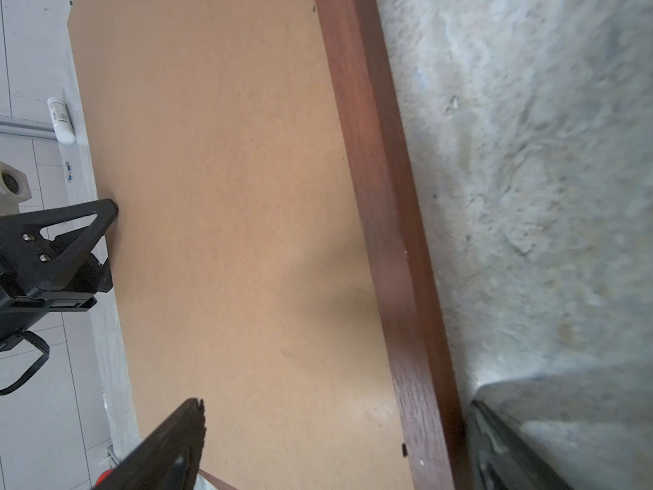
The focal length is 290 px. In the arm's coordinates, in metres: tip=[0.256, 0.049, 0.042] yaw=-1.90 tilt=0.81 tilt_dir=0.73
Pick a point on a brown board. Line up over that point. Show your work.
Brown board: pixel (255, 328)
Where the gripper would land: (372, 388)
Offset right in the picture ≈ -0.071 m
Offset up in the picture ≈ 0.006 m
Picture right, in the arm's axes = (cos(yaw), sin(yaw)) = (cos(-1.90), sin(-1.90)) = (-0.323, -0.946)
Picture up, in the arm's axes = (-sin(yaw), cos(yaw)) = (0.946, -0.323)
Move = offset right × picture right + offset up × picture up = -0.071 × (-0.323, -0.946) + 0.006 × (0.946, -0.323) = (0.029, 0.065) m
Target = tip + move = (0.256, 0.049) + (0.029, 0.065) = (0.285, 0.114) m
Distance to move = √(0.029² + 0.065²) = 0.071 m
Lined up before the move (within 0.02 m)? 0.071 ≥ 0.02, so no
